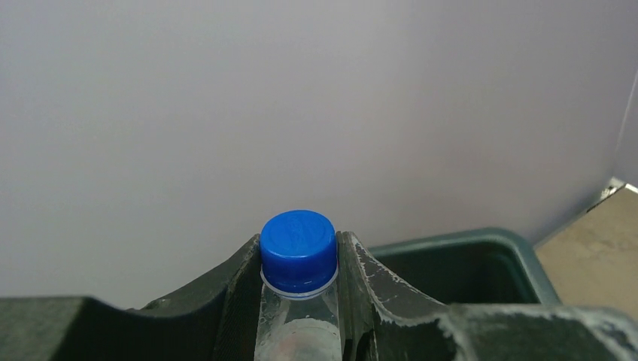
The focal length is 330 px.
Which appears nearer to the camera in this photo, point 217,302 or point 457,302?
point 217,302

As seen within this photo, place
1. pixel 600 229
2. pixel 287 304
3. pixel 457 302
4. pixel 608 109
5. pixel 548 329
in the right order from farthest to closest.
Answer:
pixel 600 229, pixel 608 109, pixel 457 302, pixel 287 304, pixel 548 329

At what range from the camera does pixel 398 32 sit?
28.1 centimetres

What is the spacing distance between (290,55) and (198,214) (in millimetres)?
167

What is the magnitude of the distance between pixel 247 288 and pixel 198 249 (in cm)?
25.4

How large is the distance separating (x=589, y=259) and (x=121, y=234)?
0.624 meters

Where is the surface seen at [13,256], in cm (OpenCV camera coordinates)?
(-24.5, 5.9, 25.5)

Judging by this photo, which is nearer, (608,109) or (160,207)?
(160,207)

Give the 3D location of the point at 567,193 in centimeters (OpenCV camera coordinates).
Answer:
(40.6, 2.0, 53.4)

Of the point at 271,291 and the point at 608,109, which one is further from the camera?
the point at 608,109

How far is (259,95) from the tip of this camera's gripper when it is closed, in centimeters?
15.8

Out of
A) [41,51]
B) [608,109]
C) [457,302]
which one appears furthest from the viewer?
[608,109]

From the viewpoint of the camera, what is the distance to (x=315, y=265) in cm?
11.5

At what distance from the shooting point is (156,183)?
0.272 metres

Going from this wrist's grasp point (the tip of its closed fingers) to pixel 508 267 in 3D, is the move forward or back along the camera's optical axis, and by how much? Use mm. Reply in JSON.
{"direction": "forward", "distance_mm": 68}

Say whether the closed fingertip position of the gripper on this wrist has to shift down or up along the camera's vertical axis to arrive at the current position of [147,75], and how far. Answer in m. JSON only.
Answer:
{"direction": "up", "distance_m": 0.099}

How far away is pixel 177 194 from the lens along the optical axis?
284 millimetres

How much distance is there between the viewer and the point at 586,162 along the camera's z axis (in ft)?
1.660

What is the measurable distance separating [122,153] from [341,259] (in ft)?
0.685

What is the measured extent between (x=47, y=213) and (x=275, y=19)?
0.751 ft

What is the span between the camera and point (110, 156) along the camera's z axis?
24.4 cm

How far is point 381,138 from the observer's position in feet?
1.100

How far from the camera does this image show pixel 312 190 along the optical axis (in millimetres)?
339

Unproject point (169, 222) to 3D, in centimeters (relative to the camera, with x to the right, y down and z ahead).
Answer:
(-14.1, 3.8, 29.6)

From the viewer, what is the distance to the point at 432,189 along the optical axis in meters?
0.407

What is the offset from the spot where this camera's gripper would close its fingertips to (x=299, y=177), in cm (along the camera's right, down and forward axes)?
(-1.6, -2.9, 17.5)

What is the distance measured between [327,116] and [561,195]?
461mm
